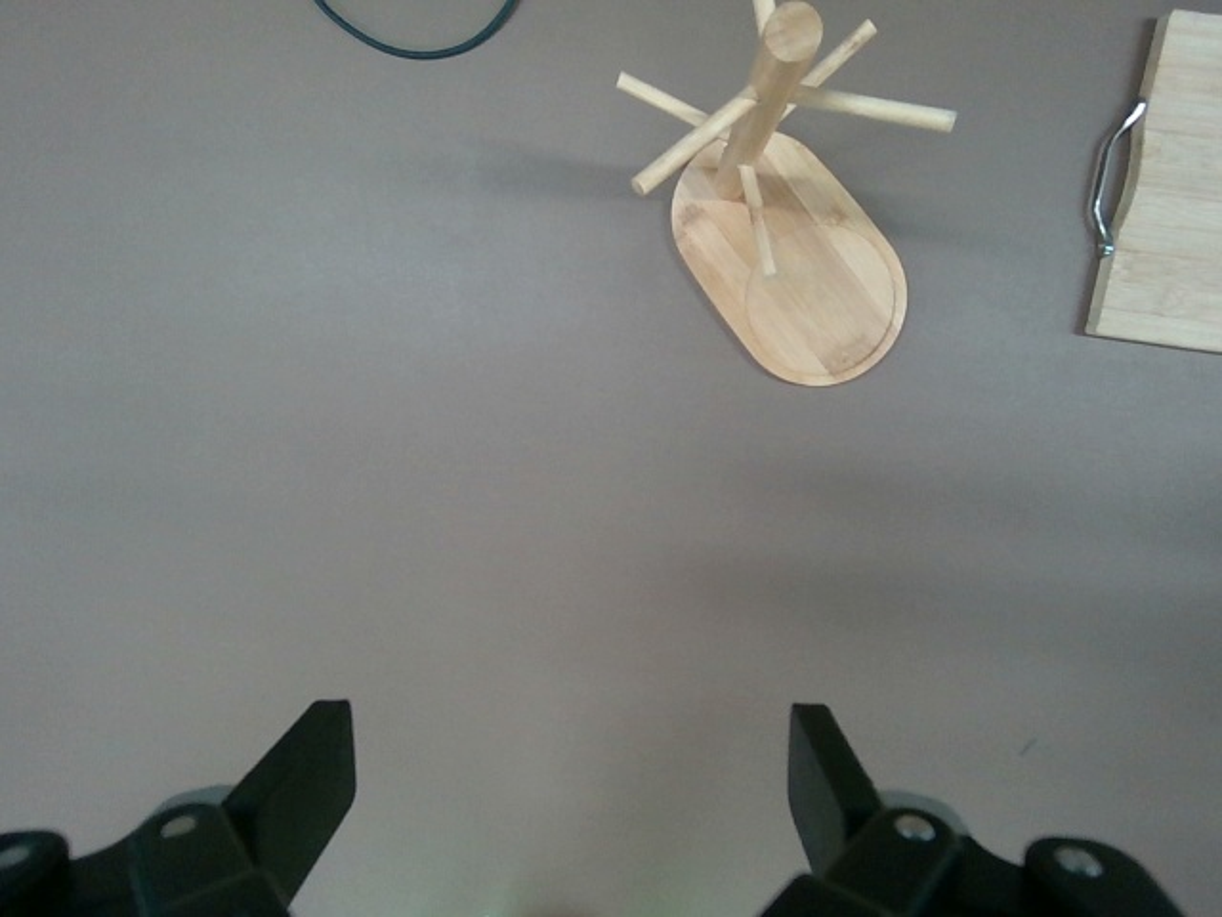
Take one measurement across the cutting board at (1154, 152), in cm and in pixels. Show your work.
True size ≈ 22.6 cm
Edges: (1154, 41), (1154, 342)
Size in the image = 342 - 41 = 301 px
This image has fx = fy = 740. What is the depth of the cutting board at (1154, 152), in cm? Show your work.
Distance from the camera = focal length · true size / size in the image = 740 · 22.6 / 301 = 55.6 cm
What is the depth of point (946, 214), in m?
0.59
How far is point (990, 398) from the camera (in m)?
0.61
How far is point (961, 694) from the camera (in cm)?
64.4
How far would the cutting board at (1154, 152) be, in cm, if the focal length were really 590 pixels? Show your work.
Distance from the camera = focal length · true size / size in the image = 590 · 22.6 / 301 = 44.3 cm
